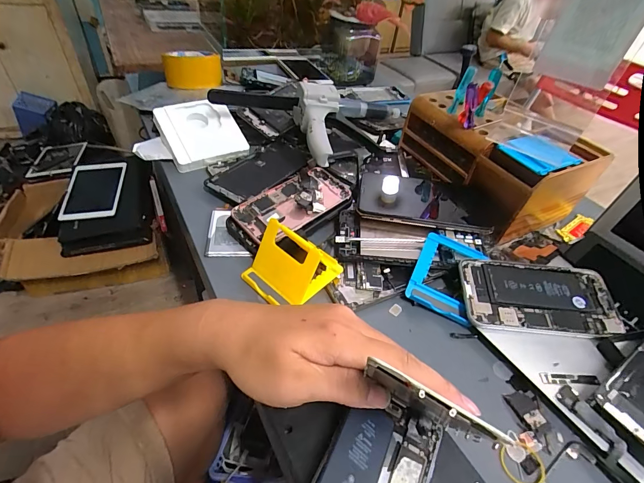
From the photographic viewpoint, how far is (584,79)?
331 millimetres

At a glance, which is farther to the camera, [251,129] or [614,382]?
[251,129]

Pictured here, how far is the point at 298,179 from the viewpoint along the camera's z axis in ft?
1.364

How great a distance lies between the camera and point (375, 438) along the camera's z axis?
0.765ft

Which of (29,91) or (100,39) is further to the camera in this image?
(100,39)

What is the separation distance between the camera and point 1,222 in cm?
111.9

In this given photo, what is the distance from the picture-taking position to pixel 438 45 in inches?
87.61

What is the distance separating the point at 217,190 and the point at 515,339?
0.360m

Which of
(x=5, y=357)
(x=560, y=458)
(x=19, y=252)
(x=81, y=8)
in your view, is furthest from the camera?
(x=81, y=8)

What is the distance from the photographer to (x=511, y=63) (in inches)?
78.34

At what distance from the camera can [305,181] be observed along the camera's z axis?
416 mm

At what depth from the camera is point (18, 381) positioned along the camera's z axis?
0.932 ft

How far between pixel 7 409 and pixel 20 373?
1.26 inches

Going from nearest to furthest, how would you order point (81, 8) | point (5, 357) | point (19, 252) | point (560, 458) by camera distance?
point (560, 458) < point (5, 357) < point (19, 252) < point (81, 8)

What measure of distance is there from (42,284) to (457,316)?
4.146 ft

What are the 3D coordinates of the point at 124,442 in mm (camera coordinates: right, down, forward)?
(-238, 242, 412)

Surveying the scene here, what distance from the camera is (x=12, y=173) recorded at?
1327 millimetres

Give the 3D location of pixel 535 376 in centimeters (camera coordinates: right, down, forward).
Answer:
(18.3, 11.6, 29.3)

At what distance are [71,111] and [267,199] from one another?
65.21 inches

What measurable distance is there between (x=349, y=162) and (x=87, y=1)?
233.2 cm

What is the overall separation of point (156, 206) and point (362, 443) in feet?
3.384

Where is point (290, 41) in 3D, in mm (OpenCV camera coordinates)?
(-80, -505, 862)

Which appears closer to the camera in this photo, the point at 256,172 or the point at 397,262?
the point at 397,262
